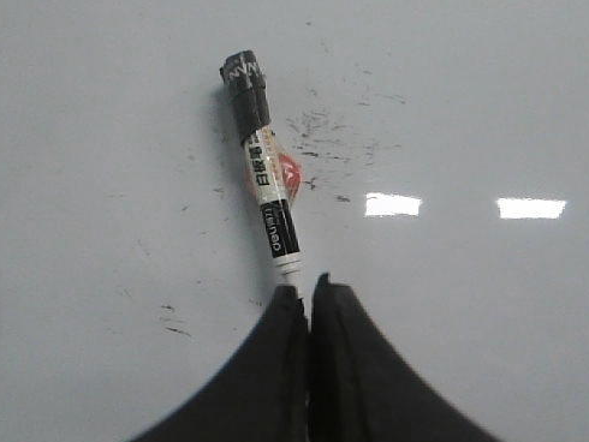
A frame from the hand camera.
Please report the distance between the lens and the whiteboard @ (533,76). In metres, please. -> 0.325 m
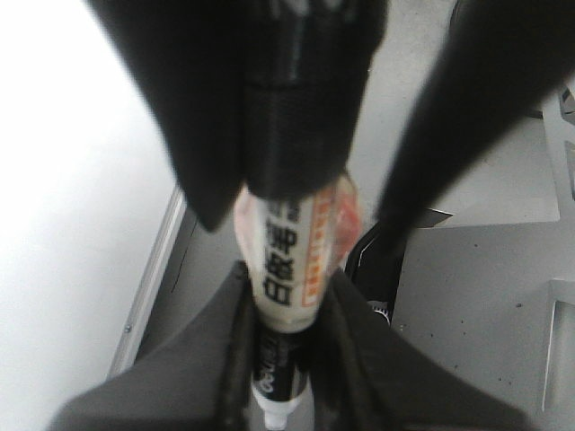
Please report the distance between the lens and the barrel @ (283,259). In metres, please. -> 0.087 m
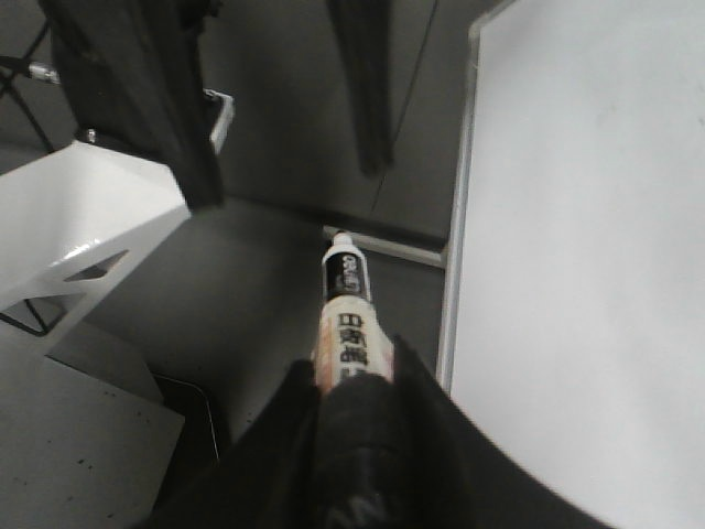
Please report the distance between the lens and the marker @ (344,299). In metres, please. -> 0.147 m
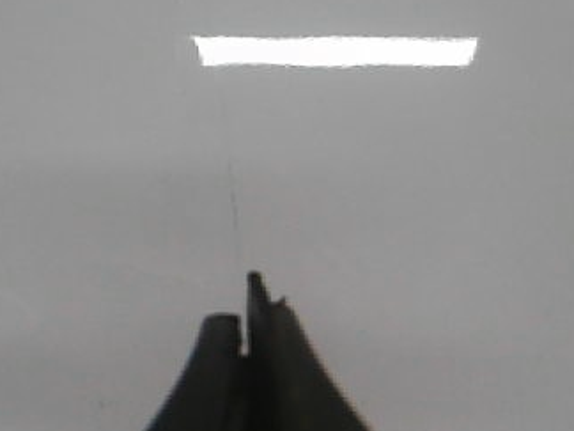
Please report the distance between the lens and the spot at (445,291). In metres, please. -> 0.312 m
